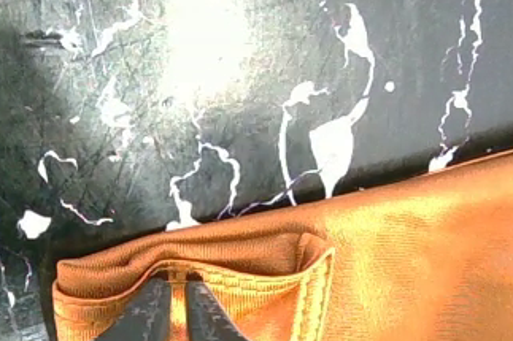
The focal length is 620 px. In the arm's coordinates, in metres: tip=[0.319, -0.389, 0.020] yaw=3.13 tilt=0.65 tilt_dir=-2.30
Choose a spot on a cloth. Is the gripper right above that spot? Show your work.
Cloth: pixel (421, 289)
Going straight down, the gripper lands at: (173, 295)
Gap right in the picture ≈ 0.088 m
Gap up in the picture ≈ -0.021 m
Picture right, in the arm's axes = (cos(yaw), sin(yaw)) = (cos(3.13), sin(3.13)) = (-1.000, 0.012)
Picture up, in the arm's axes = (-sin(yaw), cos(yaw)) = (-0.012, -1.000)
Move = gap right × picture right + gap up × picture up = 0.088 × (-1.000, 0.012) + (-0.021) × (-0.012, -1.000) = (-0.088, 0.022) m
Goal = tip + move = (0.319, -0.389) + (-0.088, 0.022) = (0.231, -0.367) m
Length of the move = √((-0.088)² + 0.022²) = 0.091 m
Lined up (within 0.02 m)? 0.091 ≥ 0.02, so no
